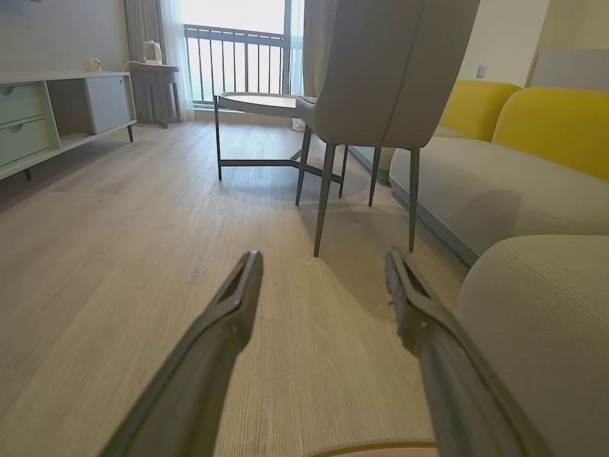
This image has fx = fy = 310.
Of pixel (568, 370) and the low cabinet at (4, 127), the camera is closer to pixel (568, 370).
Looking at pixel (309, 391) and the round side table at (258, 105), the camera sits closer to pixel (309, 391).
Comparing pixel (209, 184) with the grey chair at (384, 70), the object at greater depth is pixel (209, 184).
From the lens, pixel (448, 82) is about 0.90 meters away.
